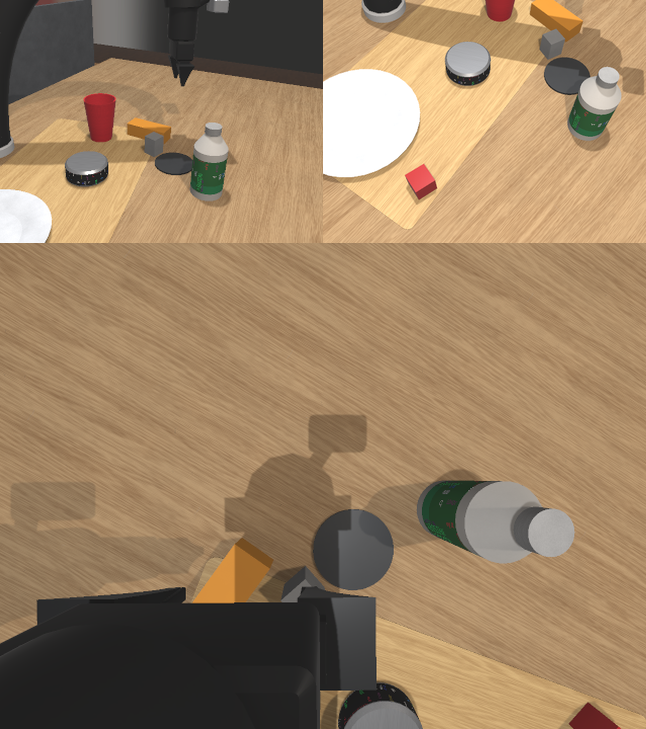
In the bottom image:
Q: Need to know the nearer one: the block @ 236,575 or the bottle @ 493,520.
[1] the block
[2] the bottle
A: [2] the bottle
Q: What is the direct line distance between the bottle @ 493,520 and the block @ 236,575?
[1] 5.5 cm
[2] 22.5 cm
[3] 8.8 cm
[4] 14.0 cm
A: [2] 22.5 cm
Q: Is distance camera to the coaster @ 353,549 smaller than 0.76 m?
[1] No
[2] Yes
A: [2] Yes
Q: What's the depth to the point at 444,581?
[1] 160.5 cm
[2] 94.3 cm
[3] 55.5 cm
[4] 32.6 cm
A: [4] 32.6 cm
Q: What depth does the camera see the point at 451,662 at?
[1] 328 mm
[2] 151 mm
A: [1] 328 mm
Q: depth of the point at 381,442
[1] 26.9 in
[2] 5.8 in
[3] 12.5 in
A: [3] 12.5 in
